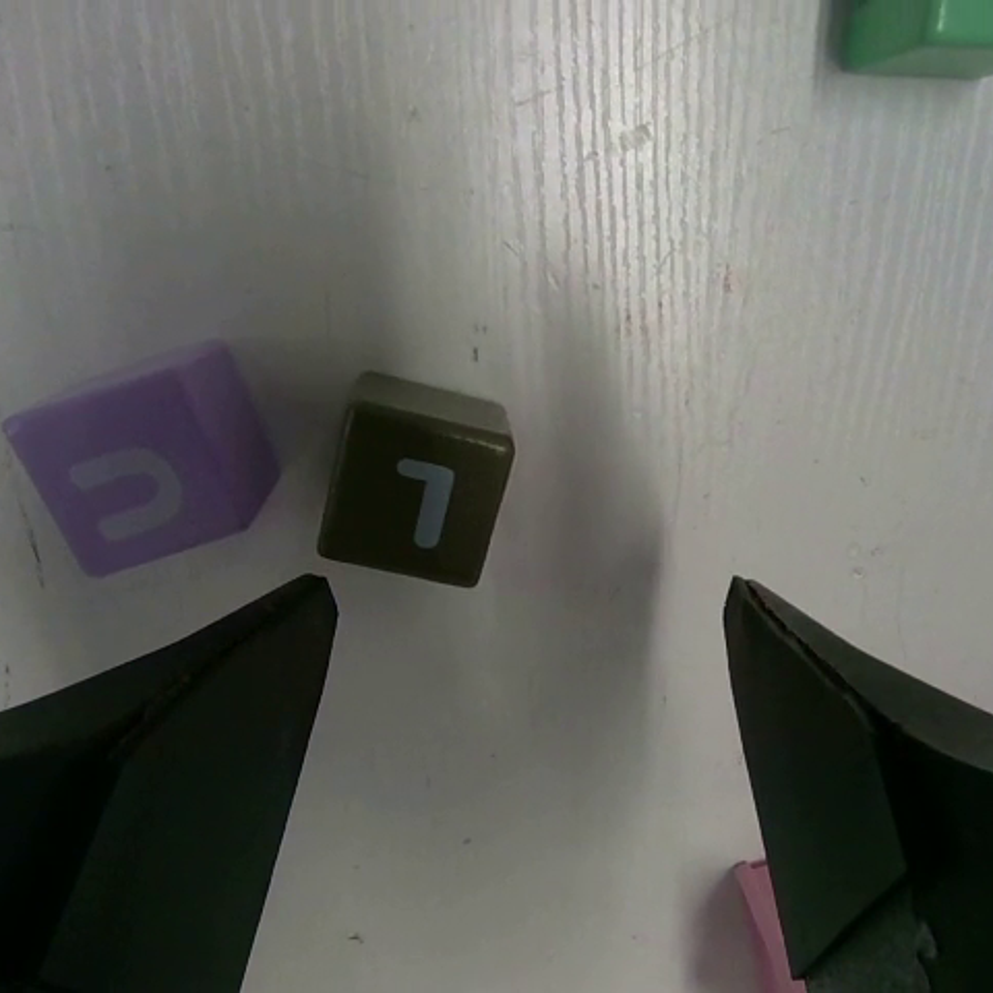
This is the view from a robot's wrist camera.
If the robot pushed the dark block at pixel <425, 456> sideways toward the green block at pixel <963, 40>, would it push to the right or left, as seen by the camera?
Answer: right
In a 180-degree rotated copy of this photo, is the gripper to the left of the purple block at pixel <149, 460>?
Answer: yes
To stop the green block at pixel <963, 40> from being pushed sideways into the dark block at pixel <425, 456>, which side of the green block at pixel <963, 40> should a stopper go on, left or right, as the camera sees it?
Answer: left
